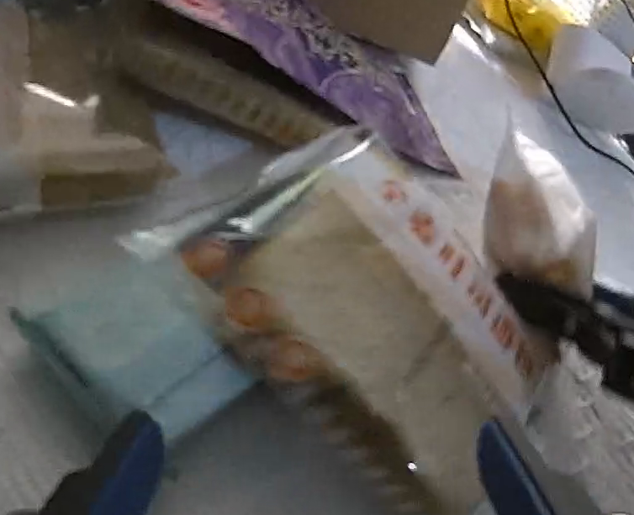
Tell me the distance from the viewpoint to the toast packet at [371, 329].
I'd estimate 13.5 cm.

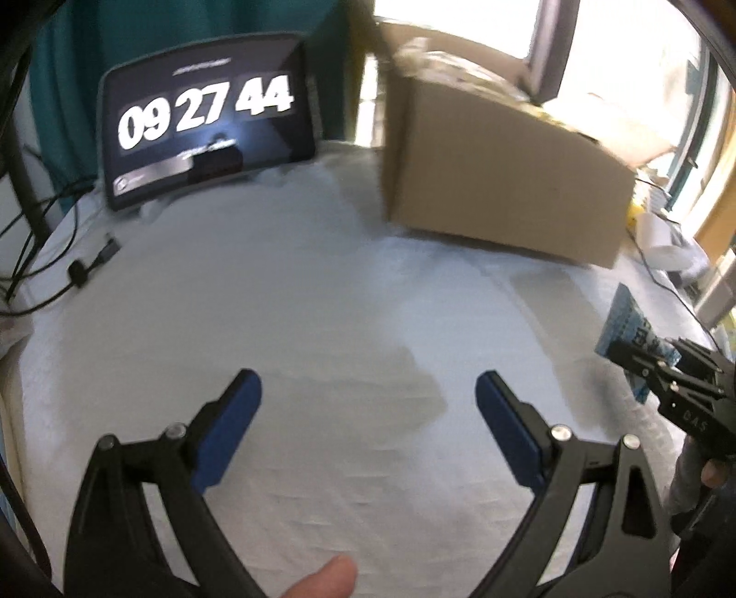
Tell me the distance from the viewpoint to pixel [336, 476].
I'd estimate 11.6 cm.

